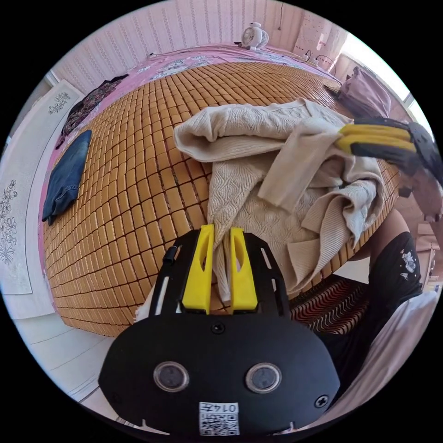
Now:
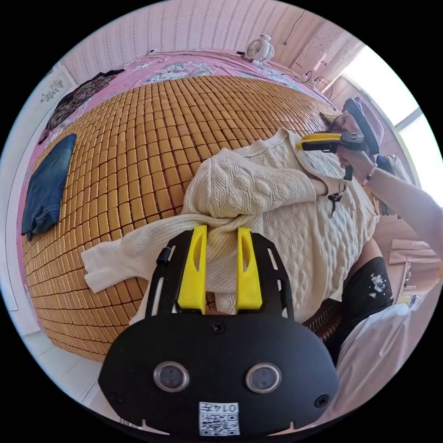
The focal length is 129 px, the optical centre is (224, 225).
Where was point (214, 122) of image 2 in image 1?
[211, 98]
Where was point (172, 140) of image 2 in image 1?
[173, 117]
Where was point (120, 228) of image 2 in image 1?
[125, 191]
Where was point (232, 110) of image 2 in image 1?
[228, 87]
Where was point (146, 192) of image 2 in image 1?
[149, 158]
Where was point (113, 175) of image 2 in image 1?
[123, 152]
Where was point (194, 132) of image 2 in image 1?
[193, 108]
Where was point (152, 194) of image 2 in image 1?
[154, 159]
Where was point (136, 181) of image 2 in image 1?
[142, 152]
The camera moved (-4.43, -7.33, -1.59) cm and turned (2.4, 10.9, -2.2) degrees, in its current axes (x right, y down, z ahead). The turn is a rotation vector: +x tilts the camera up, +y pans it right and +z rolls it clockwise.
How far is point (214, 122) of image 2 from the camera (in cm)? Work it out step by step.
Match in image 1: (211, 98)
Lens distortion: too large to triangulate
Estimated depth ≈ 26.9 cm
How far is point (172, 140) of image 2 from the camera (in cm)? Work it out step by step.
Match in image 1: (173, 117)
Lens distortion: too large to triangulate
Estimated depth ≈ 23.7 cm
